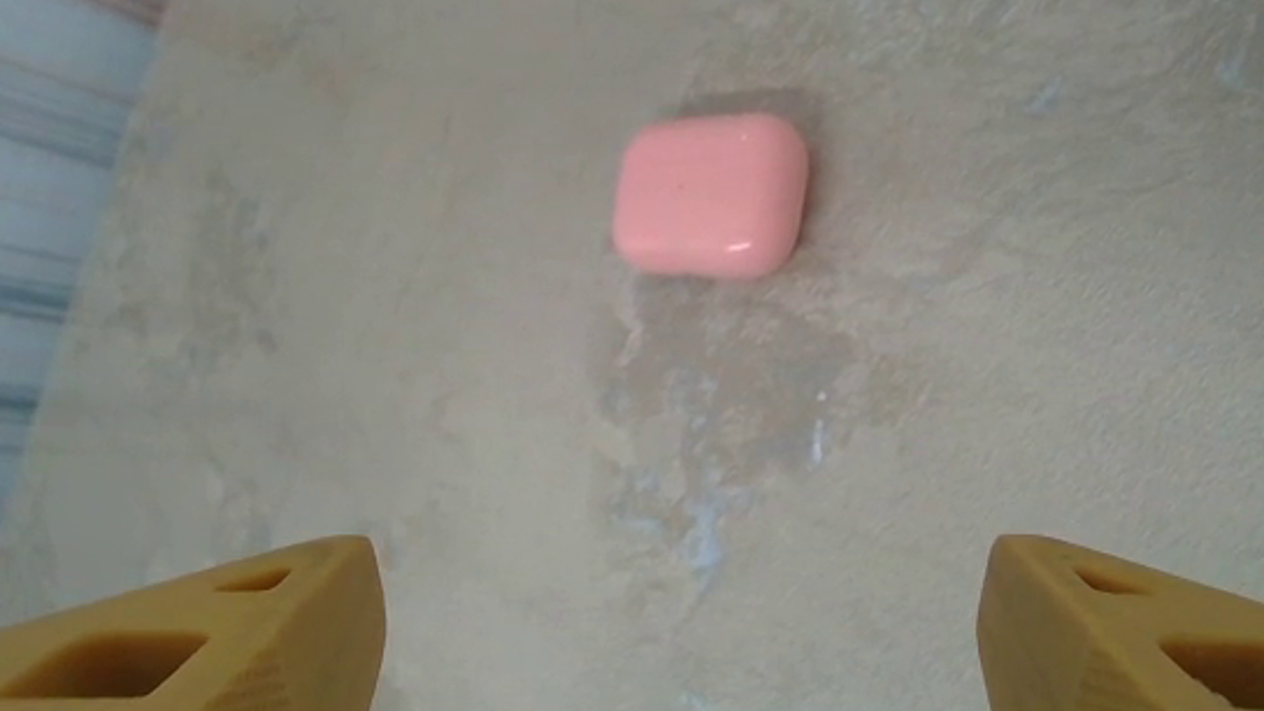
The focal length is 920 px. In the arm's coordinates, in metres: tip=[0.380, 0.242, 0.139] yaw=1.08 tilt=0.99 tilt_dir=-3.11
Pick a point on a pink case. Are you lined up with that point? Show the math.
Pink case: pixel (709, 203)
Spot straight below the gripper: (1055, 578)
Error right in the image ~ -0.070 m
Error up in the image ~ 0.093 m
Image right, in the arm's axes = (cos(yaw), sin(yaw)) = (cos(1.08), sin(1.08)) = (0.471, 0.882)
Image up, in the arm's axes = (-sin(yaw), cos(yaw)) = (-0.882, 0.471)
Move = error right * image right + error up * image up = -0.070 * (0.471, 0.882) + 0.093 * (-0.882, 0.471) = (-0.115, -0.018) m
Goal = tip + move = (0.380, 0.242) + (-0.115, -0.018) = (0.265, 0.224) m
Distance to move = sqrt((-0.115)**2 + (-0.018)**2) = 0.116 m
Lined up (within 0.02 m)? 0.116 >= 0.02, so no
